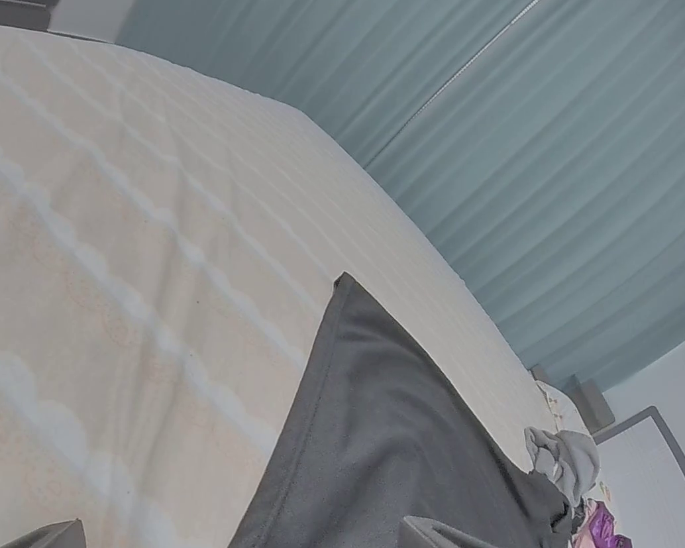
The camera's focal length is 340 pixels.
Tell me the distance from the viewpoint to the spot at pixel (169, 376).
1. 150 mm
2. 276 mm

1

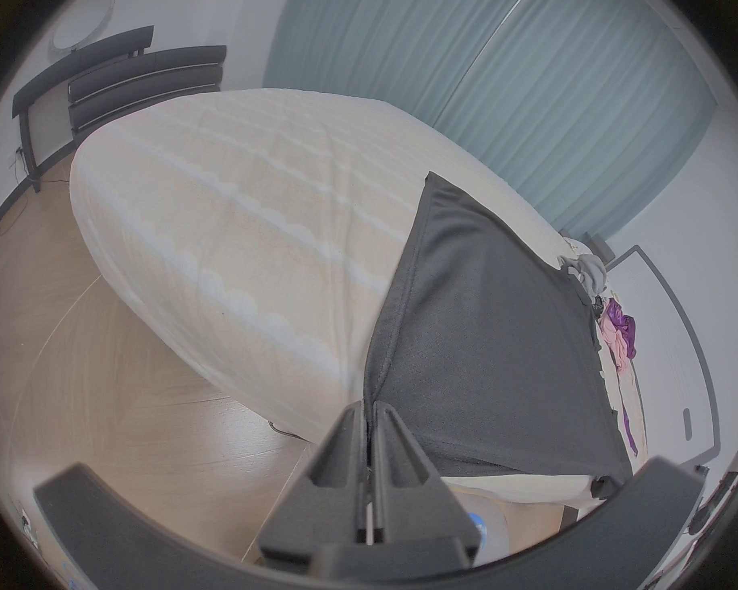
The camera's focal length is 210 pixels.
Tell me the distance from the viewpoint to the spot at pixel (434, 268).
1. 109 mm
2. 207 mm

2

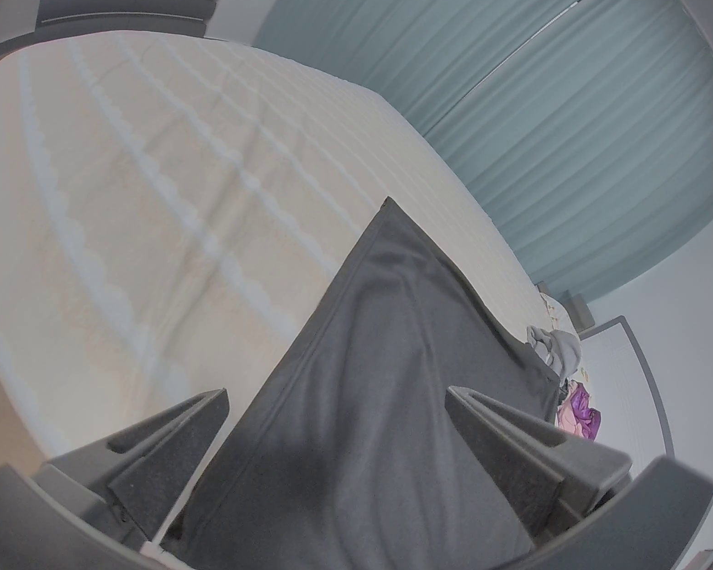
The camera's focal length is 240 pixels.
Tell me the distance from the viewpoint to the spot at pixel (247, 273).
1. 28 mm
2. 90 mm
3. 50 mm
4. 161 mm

4

